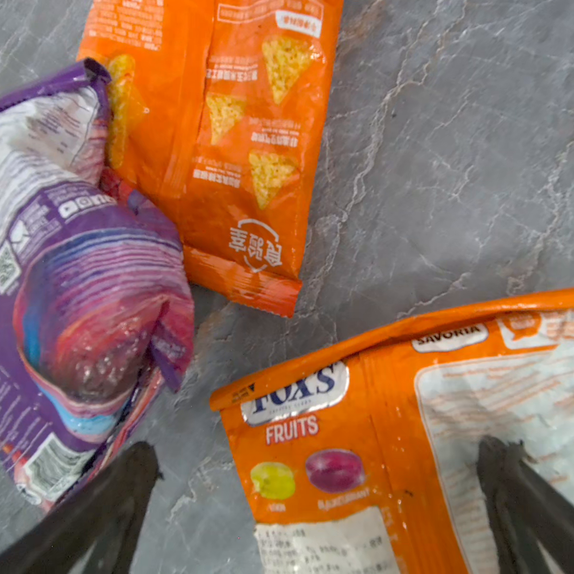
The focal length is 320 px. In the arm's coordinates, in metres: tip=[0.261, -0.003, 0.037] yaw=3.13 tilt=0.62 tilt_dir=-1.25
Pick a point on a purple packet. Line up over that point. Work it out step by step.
Purple packet: at (51, 270)
Going straight down, the gripper lands at: (311, 459)
Error right in the image ≈ -0.071 m
Error up in the image ≈ 0.051 m
Image right, in the arm's axes = (cos(yaw), sin(yaw)) = (cos(3.13), sin(3.13)) = (-1.000, 0.012)
Image up, in the arm's axes = (-sin(yaw), cos(yaw)) = (-0.012, -1.000)
Move = error right · image right + error up · image up = -0.071 · (-1.000, 0.012) + 0.051 · (-0.012, -1.000) = (0.070, -0.052) m
Target = tip + move = (0.261, -0.003) + (0.070, -0.052) = (0.331, -0.055) m
Distance to move = √(0.070² + (-0.052)²) = 0.087 m
Already lined up (within 0.02 m)? 0.087 ≥ 0.02, so no
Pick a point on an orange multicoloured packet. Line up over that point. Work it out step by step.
Orange multicoloured packet: at (357, 427)
Going straight down, the gripper lands at: (311, 459)
Error right in the image ≈ 0.014 m
Error up in the image ≈ 0.009 m
Image right, in the arm's axes = (cos(yaw), sin(yaw)) = (cos(3.13), sin(3.13)) = (-1.000, 0.012)
Image up, in the arm's axes = (-sin(yaw), cos(yaw)) = (-0.012, -1.000)
Move = error right · image right + error up · image up = 0.014 · (-1.000, 0.012) + 0.009 · (-0.012, -1.000) = (-0.014, -0.009) m
Target = tip + move = (0.261, -0.003) + (-0.014, -0.009) = (0.247, -0.012) m
Distance to move = √((-0.014)² + (-0.009)²) = 0.017 m
Already lined up (within 0.02 m)? 0.017 < 0.02, so yes
